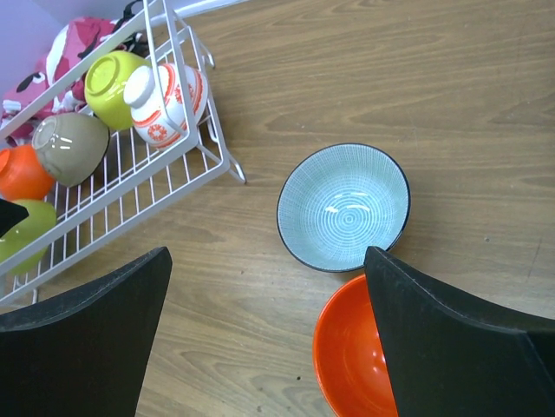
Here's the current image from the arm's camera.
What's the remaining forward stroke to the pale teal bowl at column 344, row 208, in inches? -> 5.0 inches more.
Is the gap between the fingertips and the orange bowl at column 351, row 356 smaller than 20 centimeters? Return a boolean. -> true
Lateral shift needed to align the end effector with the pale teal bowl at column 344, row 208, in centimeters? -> 6.8 centimeters to the right or so.
